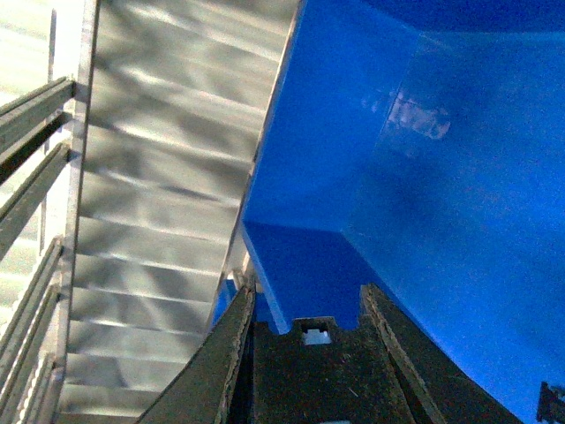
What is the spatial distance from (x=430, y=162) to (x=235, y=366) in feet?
1.347

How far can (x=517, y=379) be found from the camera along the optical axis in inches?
11.08

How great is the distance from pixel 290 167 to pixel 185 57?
0.579m

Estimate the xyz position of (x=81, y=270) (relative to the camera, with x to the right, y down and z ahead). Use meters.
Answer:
(-0.600, 0.167, 1.048)

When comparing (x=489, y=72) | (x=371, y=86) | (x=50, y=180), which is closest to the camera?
(x=489, y=72)

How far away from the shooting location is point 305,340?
7.9 cm

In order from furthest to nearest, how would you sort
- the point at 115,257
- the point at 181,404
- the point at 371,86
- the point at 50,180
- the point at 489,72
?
the point at 115,257, the point at 50,180, the point at 371,86, the point at 489,72, the point at 181,404

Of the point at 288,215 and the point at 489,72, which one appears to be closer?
the point at 489,72

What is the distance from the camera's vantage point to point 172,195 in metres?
1.031

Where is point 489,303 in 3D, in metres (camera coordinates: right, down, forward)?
(0.191, 0.081, 0.320)

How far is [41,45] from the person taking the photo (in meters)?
0.829

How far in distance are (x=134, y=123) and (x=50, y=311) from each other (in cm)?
55.4

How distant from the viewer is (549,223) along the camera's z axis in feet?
0.932

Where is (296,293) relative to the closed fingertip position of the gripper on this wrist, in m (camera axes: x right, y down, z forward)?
(0.008, 0.063, 0.284)

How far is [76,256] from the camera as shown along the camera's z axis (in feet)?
3.367

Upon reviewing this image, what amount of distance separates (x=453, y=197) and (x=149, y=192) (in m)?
0.851

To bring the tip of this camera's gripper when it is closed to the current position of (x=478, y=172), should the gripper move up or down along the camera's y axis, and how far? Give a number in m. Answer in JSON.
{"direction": "up", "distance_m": 0.066}

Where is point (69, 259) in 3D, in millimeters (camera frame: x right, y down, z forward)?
(-602, 125, 989)

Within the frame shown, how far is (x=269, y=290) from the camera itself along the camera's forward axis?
1.249 feet

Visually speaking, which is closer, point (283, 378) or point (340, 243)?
point (283, 378)

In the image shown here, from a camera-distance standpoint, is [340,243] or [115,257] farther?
[115,257]

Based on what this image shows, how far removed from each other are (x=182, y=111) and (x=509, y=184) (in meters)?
0.826

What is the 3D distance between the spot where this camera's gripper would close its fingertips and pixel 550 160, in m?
0.299

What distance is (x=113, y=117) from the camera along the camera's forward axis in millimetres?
913

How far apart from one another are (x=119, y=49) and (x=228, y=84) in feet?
0.899

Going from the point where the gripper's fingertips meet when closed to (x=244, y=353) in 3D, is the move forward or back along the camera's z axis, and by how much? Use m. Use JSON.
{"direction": "back", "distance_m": 0.031}

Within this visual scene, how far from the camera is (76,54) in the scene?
0.806 m
